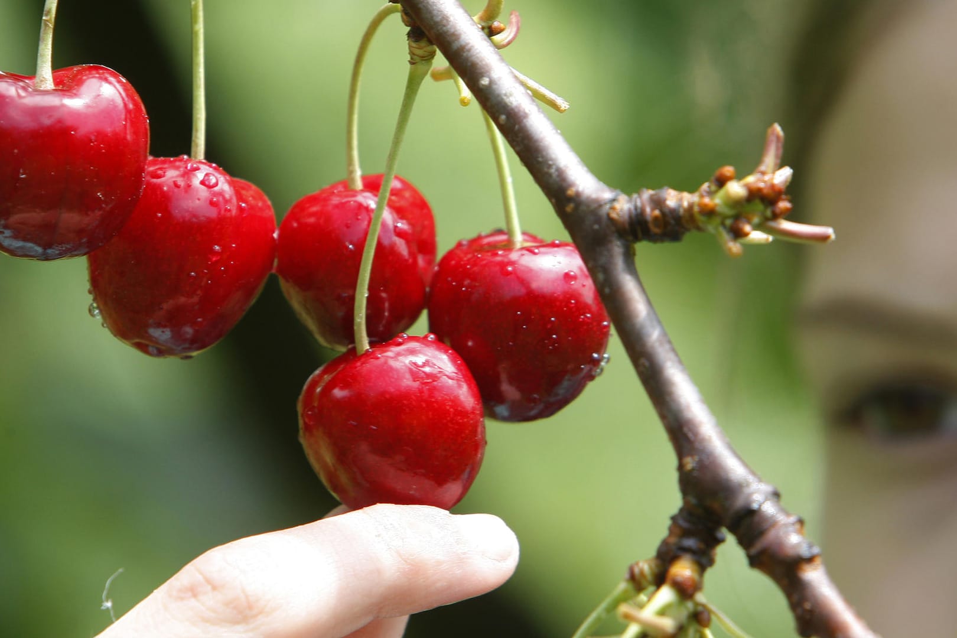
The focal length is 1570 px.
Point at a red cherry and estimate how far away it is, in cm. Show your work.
Position in the image: (184, 258)
Edges: (130, 344), (237, 180)
Span in pixels = √((237 − 130)² + (344 − 180)²) = 196 px
Physical span ≈ 2.6 cm
Distance = focal length × physical span / span in pixels = 1570 × 2.6 / 196 = 20.8 cm
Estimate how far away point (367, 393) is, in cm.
19.7
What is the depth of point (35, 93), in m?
0.19
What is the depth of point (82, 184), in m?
0.19
